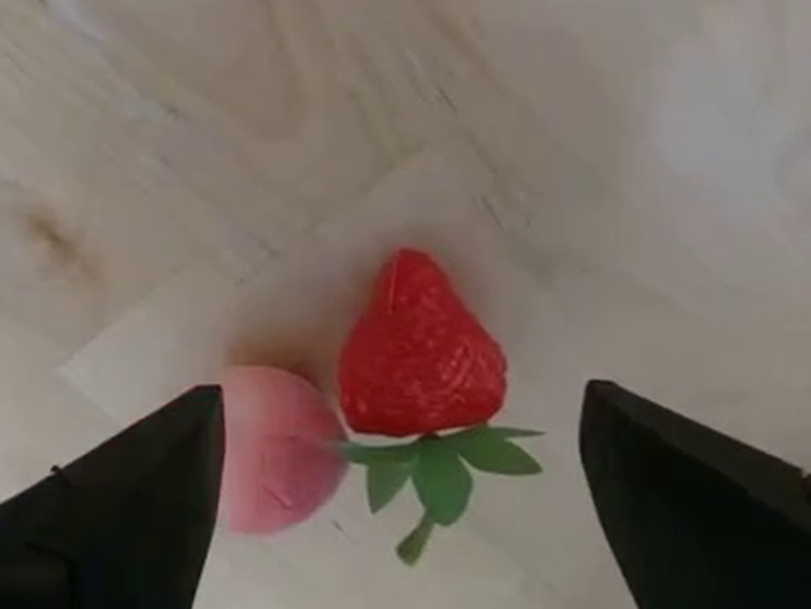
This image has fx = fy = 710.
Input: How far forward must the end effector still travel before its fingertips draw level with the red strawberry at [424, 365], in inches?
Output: 1.0 in
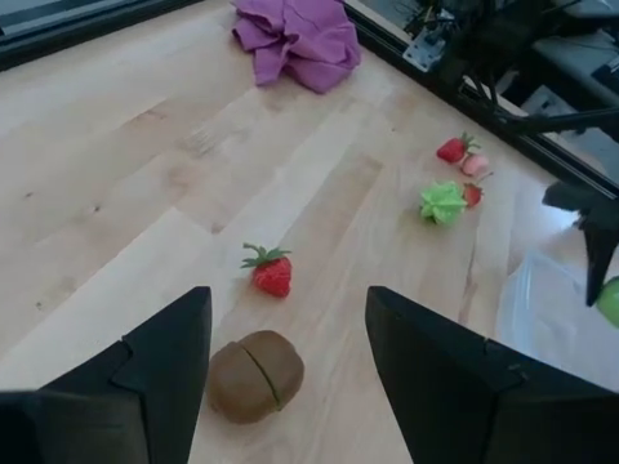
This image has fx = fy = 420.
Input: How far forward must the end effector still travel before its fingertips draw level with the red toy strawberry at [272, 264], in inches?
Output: 8.4 in
